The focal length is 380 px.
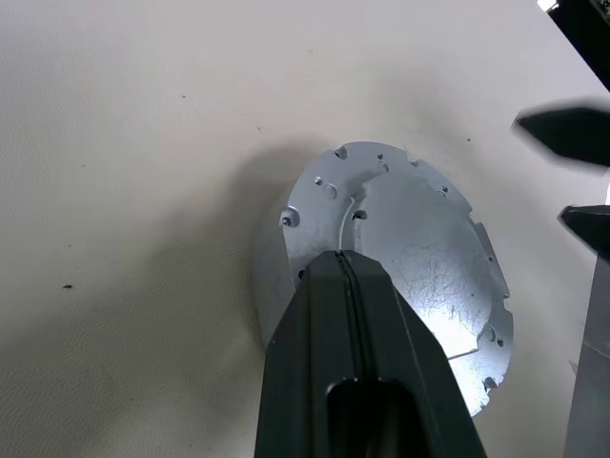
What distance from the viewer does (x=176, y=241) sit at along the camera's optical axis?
0.12 meters

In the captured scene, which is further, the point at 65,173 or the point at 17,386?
the point at 65,173

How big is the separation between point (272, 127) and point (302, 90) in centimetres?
3.1

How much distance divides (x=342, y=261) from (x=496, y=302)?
66mm

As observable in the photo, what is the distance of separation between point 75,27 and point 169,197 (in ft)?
0.22

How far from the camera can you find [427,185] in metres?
0.13

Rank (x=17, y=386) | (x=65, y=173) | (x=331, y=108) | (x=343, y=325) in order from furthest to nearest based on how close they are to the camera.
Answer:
(x=331, y=108) > (x=65, y=173) > (x=17, y=386) > (x=343, y=325)

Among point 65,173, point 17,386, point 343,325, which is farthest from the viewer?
point 65,173

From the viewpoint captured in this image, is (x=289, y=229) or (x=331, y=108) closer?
(x=289, y=229)

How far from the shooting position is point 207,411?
0.344 ft

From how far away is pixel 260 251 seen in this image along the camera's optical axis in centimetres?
12.0

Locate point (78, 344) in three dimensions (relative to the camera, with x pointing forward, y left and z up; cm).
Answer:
(9.6, 5.7, -2.9)

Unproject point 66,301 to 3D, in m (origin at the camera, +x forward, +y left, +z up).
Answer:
(0.097, 0.062, -0.018)

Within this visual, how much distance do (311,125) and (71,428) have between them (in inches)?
5.37

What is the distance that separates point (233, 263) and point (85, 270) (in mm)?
43

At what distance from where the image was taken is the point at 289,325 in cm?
6.8

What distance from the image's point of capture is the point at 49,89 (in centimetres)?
11.3

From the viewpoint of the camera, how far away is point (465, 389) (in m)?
0.11

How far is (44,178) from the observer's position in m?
0.10

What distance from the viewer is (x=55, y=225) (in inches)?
4.03

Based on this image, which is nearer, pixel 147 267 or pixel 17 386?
pixel 17 386

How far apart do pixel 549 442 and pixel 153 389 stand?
0.609 feet

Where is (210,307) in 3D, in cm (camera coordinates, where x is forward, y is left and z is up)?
(11.6, 2.9, -2.3)
